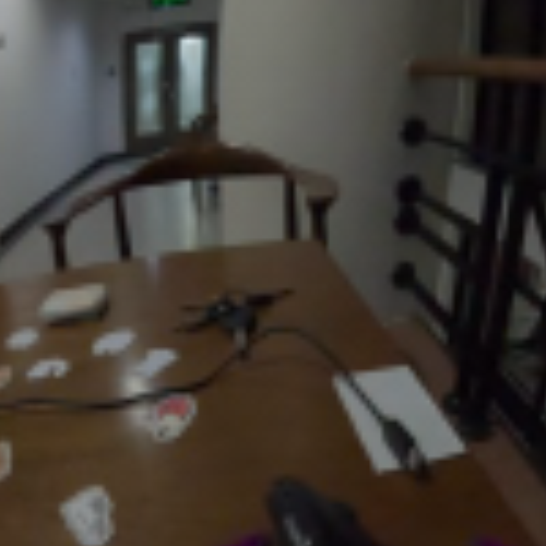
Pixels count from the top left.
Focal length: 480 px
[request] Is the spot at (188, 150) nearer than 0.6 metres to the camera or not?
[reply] no
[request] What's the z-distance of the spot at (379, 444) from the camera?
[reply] It's 0.27 metres away.
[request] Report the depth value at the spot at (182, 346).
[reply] Approximately 0.39 metres.
